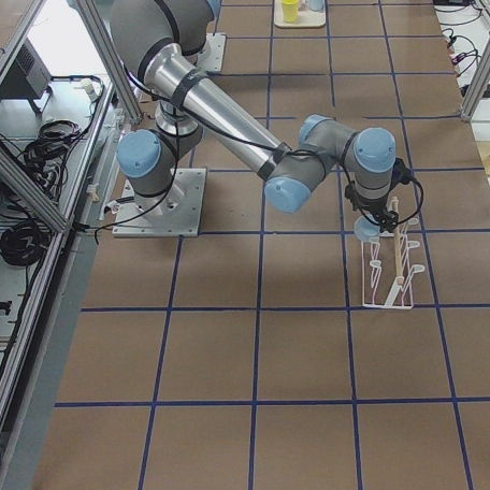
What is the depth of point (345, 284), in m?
1.096
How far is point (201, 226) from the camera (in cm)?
119.0
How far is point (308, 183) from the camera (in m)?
0.723
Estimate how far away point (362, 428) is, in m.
0.913
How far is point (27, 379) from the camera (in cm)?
176.4
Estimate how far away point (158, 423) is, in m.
0.924
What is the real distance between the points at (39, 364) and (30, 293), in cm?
32.3
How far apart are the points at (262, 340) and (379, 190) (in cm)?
48.4
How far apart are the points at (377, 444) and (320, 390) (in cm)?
17.2
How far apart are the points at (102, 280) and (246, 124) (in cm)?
67.9
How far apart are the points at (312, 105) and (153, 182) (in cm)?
67.1
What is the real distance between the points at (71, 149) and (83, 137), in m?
0.126
